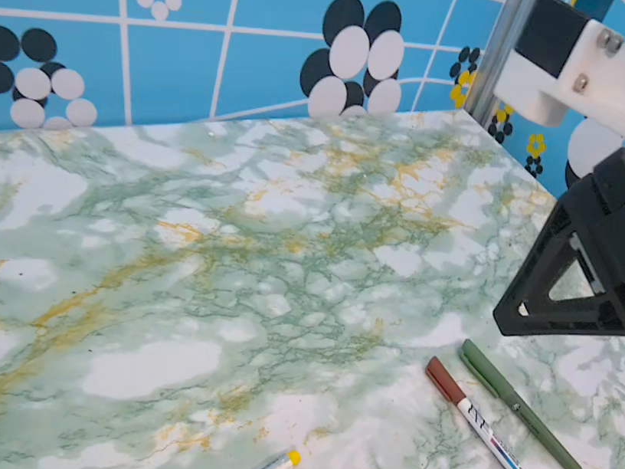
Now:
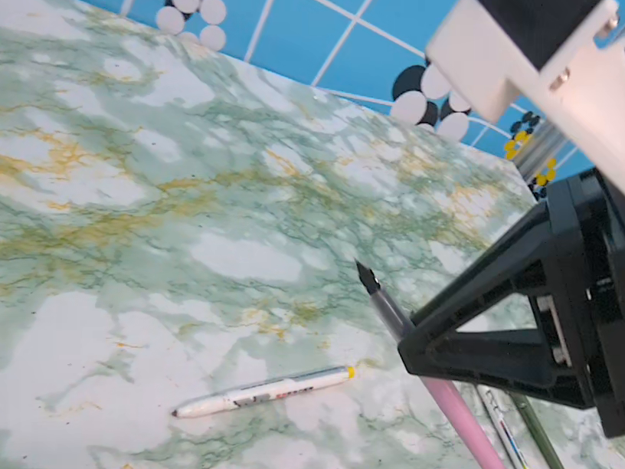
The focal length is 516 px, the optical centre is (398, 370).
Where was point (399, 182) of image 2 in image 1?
[327, 193]
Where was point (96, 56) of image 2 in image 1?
out of view
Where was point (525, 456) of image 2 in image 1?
[528, 467]
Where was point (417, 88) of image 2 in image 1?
[329, 73]
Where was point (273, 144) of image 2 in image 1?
[167, 212]
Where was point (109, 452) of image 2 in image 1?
out of view
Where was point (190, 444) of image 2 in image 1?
out of view
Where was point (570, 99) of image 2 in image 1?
moved
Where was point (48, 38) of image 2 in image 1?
out of view
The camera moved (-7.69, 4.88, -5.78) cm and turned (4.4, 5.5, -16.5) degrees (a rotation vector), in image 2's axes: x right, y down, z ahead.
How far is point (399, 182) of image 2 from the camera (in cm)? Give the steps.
Same point in image 1: (327, 193)
Lens distortion: small, but non-square pixels can throw off triangulation
Depth by eye ≈ 58.0 cm
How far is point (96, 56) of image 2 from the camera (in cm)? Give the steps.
Same point in image 1: out of view, so can't triangulate
Depth by eye ≈ 39.4 cm
